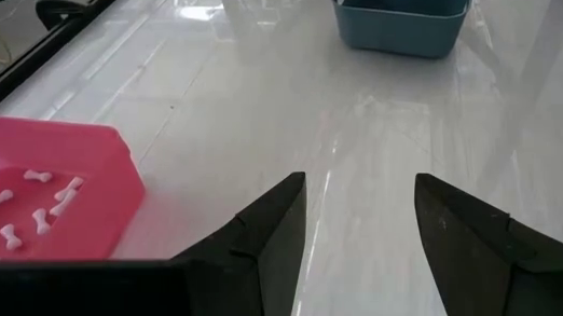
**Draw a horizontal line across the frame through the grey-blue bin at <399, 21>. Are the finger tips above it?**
Nope.

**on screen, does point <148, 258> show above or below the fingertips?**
Below.

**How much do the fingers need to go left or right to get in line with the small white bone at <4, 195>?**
29.9 centimeters to the left.

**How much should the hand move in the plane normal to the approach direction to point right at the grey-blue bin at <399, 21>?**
6.3 centimeters to the right, 3.5 centimeters up.

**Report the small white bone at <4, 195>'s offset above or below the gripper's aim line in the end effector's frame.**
10.6 centimeters down.

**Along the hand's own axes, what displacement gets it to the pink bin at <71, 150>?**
23.3 centimeters to the left, 6.5 centimeters down, 17.5 centimeters forward.

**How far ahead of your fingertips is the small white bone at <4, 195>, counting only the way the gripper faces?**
17.0 centimeters.

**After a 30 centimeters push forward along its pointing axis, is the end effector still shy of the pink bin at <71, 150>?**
Nope.

